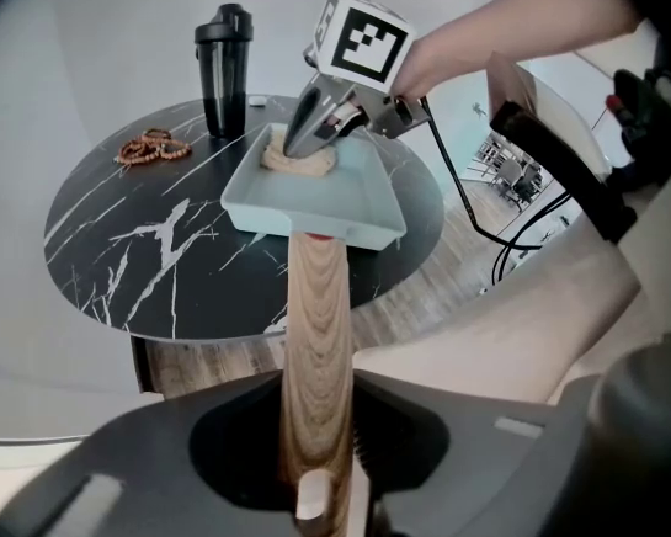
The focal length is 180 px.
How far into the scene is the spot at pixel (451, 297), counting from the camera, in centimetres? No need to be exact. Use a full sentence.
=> The range from the camera to the spot at pixel (451, 297) is 118cm.
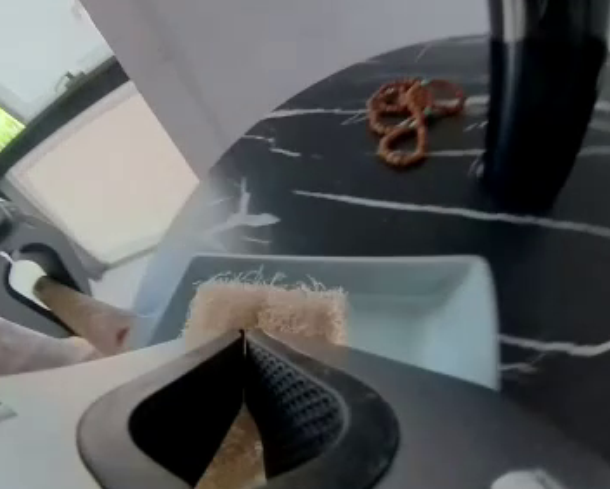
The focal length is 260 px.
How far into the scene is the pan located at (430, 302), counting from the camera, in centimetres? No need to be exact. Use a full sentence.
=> The range from the camera to the pan located at (430, 302) is 17cm.
